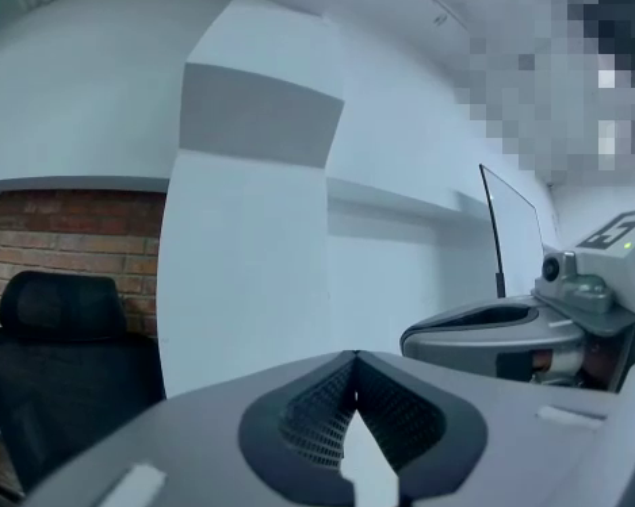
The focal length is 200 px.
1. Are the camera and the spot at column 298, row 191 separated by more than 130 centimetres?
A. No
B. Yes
A. No
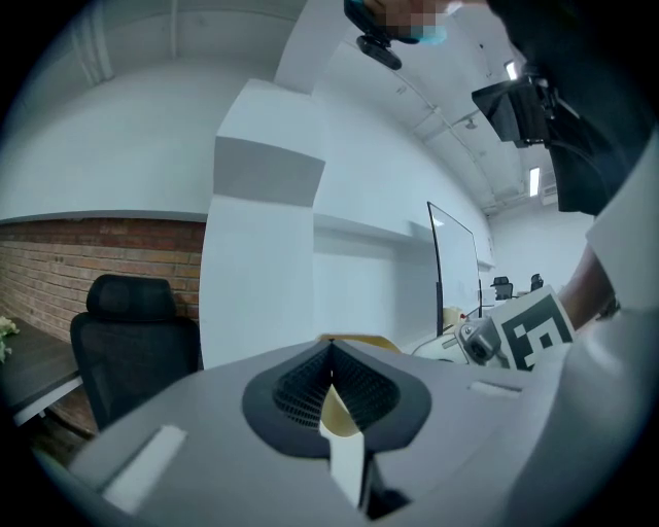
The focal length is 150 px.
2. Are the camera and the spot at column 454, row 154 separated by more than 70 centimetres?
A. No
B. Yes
B. Yes
